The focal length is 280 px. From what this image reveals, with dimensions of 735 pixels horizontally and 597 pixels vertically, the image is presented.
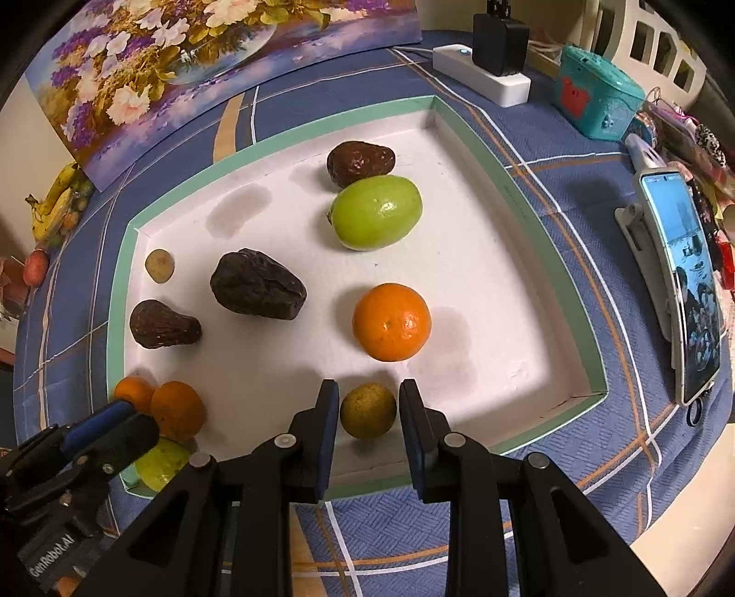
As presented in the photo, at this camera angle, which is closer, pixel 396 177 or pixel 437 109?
pixel 396 177

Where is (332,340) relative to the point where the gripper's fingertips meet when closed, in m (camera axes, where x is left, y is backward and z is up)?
(0.019, -0.019, 0.023)

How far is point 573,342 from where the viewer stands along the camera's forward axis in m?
0.12

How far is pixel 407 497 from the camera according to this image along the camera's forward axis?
0.390 feet

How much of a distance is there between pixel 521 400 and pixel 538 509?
8.6 centimetres

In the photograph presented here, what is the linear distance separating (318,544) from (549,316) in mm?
179

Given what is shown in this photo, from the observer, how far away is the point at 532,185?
0.16m

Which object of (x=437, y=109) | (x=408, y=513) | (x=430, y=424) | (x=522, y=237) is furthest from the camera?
(x=437, y=109)

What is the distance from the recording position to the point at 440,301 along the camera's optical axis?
0.479 ft

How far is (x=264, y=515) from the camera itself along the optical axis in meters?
0.05

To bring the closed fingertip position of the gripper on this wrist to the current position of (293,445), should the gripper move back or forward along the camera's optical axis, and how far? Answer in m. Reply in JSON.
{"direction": "back", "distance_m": 0.053}

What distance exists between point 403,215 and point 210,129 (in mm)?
295

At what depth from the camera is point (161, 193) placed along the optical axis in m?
0.22

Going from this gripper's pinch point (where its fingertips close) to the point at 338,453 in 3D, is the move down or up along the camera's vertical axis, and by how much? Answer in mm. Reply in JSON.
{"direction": "down", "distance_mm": 34}

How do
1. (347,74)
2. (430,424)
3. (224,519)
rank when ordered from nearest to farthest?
(224,519) < (430,424) < (347,74)

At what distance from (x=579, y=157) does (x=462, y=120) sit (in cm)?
12.1

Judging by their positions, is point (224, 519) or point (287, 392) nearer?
point (224, 519)

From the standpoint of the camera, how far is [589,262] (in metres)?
0.14

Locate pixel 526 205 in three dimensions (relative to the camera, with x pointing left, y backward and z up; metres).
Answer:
(-0.087, -0.127, 0.060)

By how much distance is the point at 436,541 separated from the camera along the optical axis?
107 millimetres

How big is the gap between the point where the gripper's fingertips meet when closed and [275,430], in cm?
5.8

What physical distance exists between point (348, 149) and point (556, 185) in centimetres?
15.4

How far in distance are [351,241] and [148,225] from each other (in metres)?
0.21

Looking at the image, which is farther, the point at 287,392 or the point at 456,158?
the point at 456,158

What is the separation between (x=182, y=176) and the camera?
8.79 inches

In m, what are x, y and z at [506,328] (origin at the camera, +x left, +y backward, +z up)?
(-0.075, -0.136, -0.007)

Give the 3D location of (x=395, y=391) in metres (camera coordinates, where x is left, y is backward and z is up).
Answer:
(-0.015, -0.136, -0.038)
